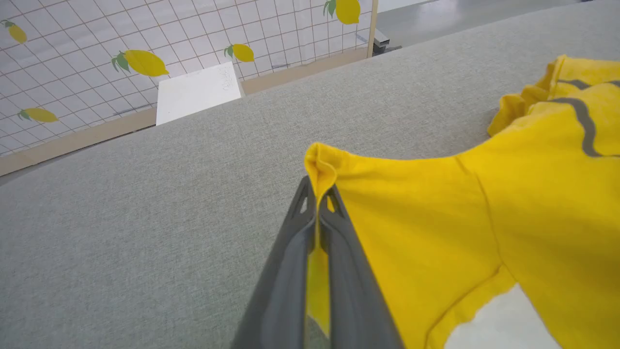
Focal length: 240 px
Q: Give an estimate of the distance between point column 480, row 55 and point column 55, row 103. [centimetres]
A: 94.2cm
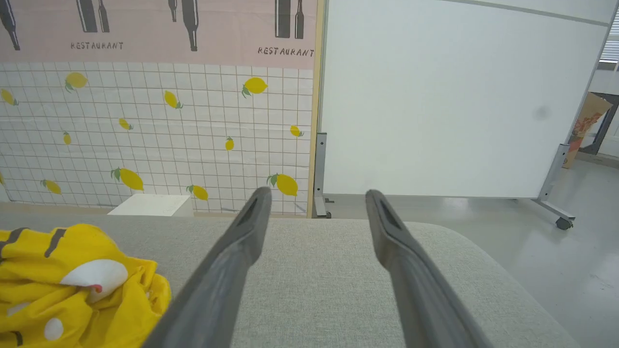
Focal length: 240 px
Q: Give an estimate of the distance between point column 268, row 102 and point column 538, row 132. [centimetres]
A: 117.1cm
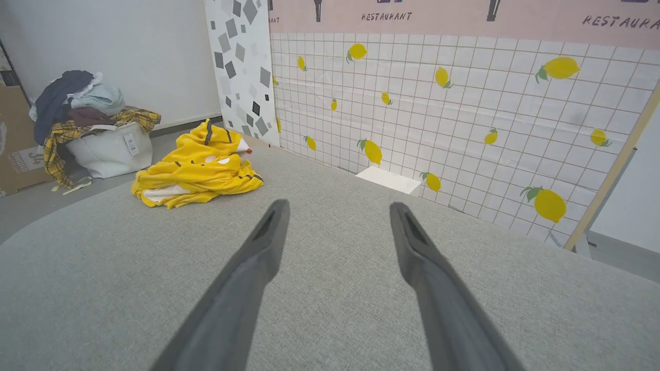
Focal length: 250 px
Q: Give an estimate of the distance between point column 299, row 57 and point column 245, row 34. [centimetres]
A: 35.5cm
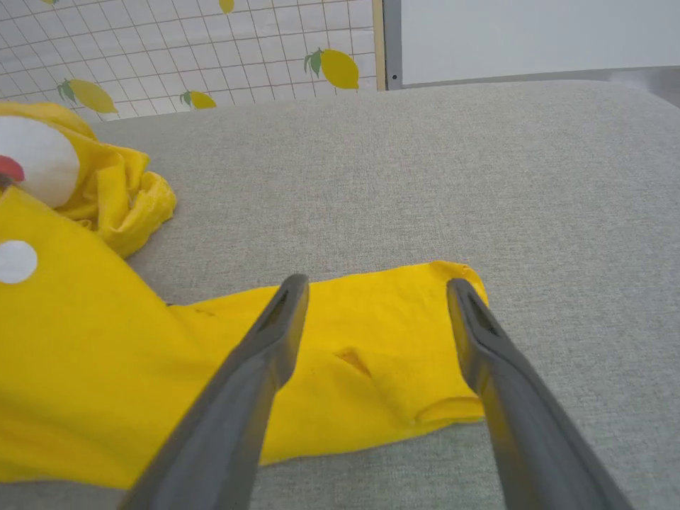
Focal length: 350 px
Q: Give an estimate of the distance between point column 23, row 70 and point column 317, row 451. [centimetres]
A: 106.7cm
